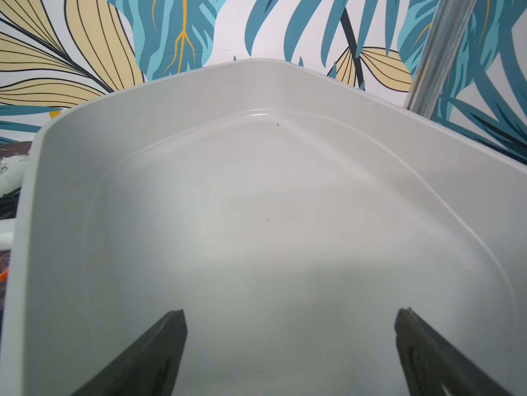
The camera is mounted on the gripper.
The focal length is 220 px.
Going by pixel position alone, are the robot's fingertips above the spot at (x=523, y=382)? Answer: Yes.
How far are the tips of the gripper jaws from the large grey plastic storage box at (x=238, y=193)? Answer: 20.9 centimeters in a straight line.
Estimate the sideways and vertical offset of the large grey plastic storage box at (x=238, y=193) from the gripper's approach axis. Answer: Move the gripper 6.7 centimeters to the left and 3.8 centimeters down.
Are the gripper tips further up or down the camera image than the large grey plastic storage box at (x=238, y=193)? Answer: In the camera image, the gripper tips appear further down.
